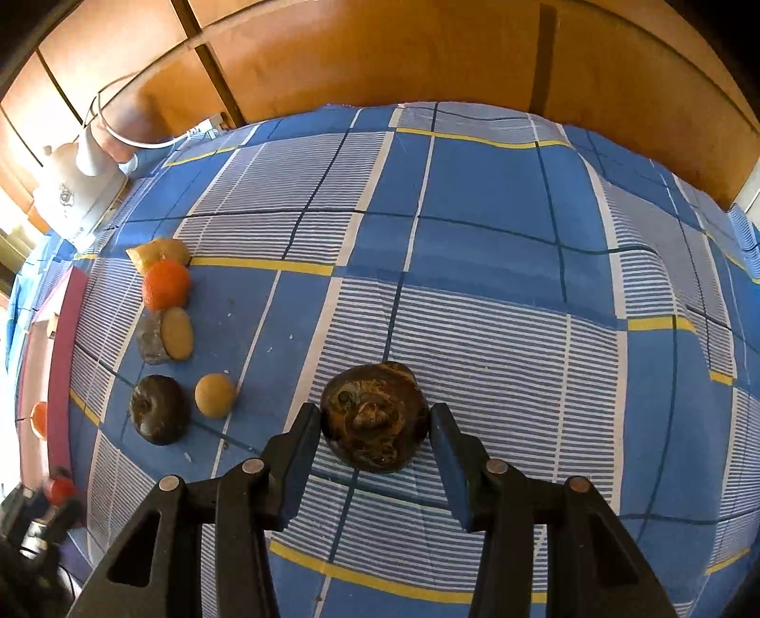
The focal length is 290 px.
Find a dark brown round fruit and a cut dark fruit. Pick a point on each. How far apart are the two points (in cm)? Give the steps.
Dark brown round fruit: at (373, 430), depth ≈ 11.0 cm
Cut dark fruit: at (166, 335), depth ≈ 14.0 cm
Gap across the image ≈ 12.6 cm
Depth gap = 14.0 − 11.0 = 3.0 cm
Straight-line distance = √(gap across the image² + depth gap²) = √(12.6² + 3.0²) = 13.0 cm
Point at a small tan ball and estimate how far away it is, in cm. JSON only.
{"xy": [215, 395], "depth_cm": 13.1}
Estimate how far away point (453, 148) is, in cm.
19.6
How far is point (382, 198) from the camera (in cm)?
18.4
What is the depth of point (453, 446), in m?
0.087
